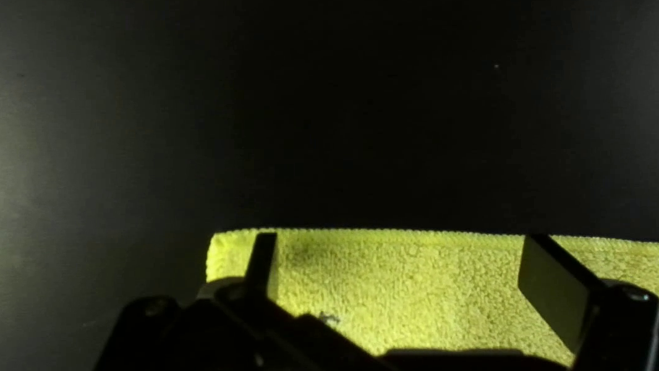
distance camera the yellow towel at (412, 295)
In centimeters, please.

18.1 centimeters.

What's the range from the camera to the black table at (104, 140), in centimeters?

15.2 centimeters.

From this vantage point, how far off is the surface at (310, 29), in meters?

0.156 meters.

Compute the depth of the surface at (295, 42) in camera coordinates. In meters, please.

0.156 meters.

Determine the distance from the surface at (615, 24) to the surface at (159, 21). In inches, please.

6.5 inches.

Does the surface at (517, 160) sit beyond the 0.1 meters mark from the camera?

Yes.

